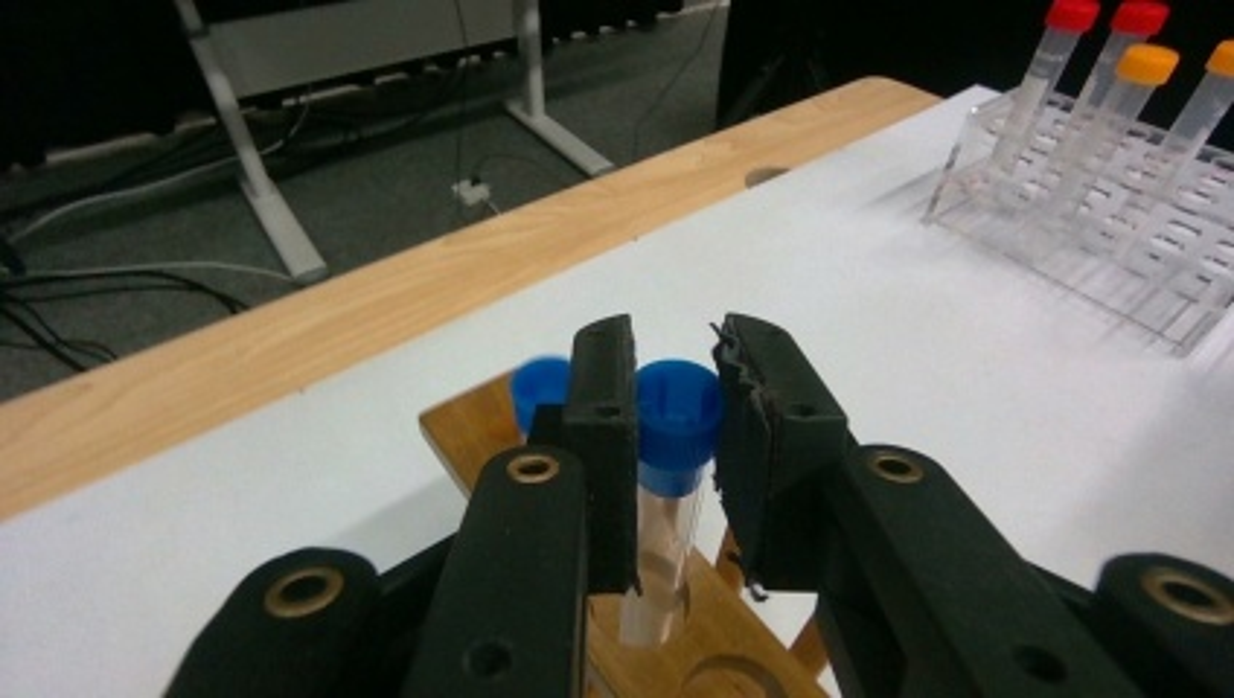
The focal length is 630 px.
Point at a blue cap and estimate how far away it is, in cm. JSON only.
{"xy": [679, 385], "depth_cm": 8.9}
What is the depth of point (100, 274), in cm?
130.6
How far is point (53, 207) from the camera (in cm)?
146.6
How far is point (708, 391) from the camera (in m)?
0.090
